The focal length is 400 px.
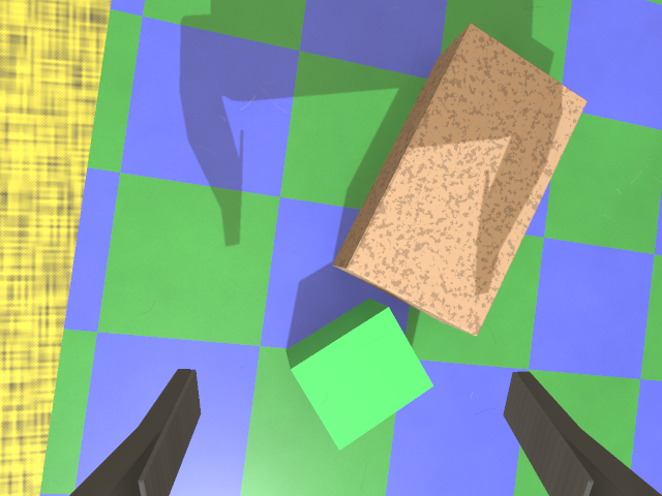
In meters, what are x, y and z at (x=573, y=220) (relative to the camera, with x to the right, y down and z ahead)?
(0.111, -0.013, 0.182)

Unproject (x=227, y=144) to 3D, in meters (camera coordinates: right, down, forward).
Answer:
(-0.041, -0.041, 0.155)

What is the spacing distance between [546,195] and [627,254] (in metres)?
0.051

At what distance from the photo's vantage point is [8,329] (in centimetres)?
14.4

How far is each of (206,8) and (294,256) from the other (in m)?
0.102

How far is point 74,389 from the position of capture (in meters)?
0.145

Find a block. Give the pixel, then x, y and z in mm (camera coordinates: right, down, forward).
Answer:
(358, 371), at (10, 43, 138)

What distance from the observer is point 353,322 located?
0.145 m

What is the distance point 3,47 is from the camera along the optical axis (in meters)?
0.144

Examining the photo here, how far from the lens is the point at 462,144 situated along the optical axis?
0.464 feet

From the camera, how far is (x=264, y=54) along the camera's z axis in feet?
0.516

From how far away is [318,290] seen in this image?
0.529 ft

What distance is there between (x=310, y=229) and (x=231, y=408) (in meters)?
0.077

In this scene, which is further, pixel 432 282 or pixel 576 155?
pixel 576 155

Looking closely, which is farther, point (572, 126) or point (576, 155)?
point (576, 155)

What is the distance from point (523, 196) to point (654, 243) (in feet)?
0.315

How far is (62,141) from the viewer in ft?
0.483

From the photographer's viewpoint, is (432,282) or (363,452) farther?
(363,452)

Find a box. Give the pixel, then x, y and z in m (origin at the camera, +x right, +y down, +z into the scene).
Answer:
(462, 182), at (0.047, -0.023, 0.141)
